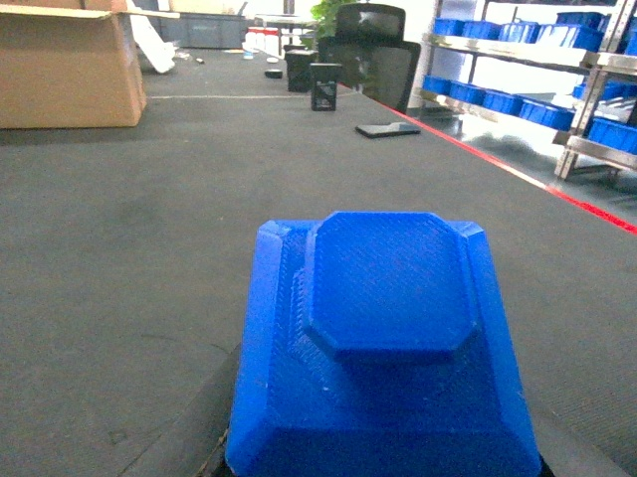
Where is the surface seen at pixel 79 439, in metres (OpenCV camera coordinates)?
(-0.182, 0.142, 0.295)

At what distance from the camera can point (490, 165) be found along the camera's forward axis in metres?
0.900

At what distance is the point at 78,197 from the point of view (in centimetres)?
65.0

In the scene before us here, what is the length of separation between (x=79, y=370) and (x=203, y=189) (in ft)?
1.357

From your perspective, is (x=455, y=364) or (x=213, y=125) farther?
(x=213, y=125)

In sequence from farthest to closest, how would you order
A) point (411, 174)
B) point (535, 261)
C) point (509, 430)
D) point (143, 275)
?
point (411, 174)
point (535, 261)
point (143, 275)
point (509, 430)

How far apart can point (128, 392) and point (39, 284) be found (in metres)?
0.211

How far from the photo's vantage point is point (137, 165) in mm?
784

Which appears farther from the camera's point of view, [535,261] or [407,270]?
[535,261]

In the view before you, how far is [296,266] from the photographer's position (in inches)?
2.78

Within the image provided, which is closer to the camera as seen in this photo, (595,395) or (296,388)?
(296,388)

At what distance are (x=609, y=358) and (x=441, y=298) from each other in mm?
440

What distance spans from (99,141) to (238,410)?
39.51 inches

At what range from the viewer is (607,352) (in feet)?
1.334

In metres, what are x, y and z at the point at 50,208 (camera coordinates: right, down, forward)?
(-0.423, -0.061, 0.613)

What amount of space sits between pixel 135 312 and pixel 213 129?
0.715m

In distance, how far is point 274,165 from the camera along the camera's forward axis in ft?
2.714

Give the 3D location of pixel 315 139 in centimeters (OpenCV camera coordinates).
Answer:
(-3.0, -26.9, 99.5)

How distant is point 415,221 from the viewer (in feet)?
0.239

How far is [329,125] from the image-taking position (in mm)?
1112

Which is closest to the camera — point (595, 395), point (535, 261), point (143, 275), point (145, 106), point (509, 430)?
point (509, 430)

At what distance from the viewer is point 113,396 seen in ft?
1.081

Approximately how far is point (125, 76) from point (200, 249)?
0.652 meters
